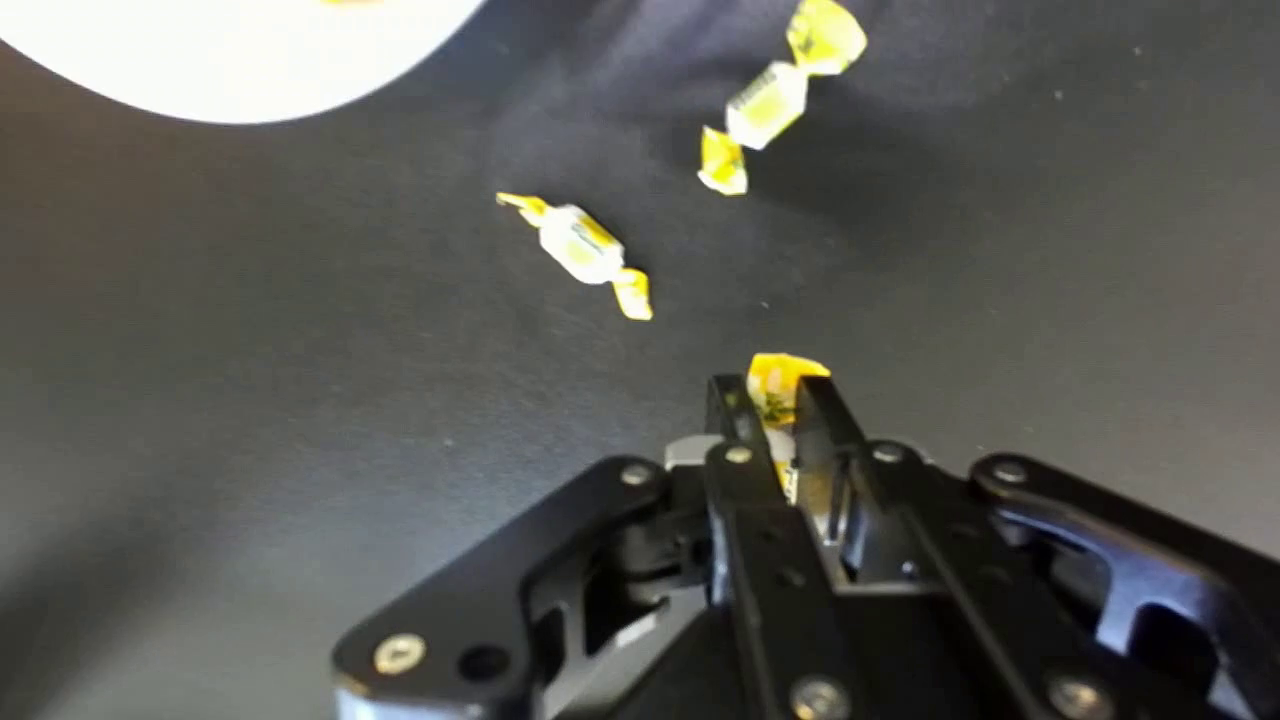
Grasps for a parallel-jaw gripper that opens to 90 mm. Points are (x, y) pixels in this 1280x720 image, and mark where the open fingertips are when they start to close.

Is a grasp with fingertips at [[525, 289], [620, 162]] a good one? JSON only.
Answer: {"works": true}

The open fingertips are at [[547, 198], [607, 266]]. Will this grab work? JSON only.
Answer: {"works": false, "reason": "too_narrow"}

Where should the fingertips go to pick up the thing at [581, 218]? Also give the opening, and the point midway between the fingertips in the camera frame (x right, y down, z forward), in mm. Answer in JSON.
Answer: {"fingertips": [[558, 287], [634, 205]], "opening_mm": 38, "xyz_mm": [-16, -36, 233]}

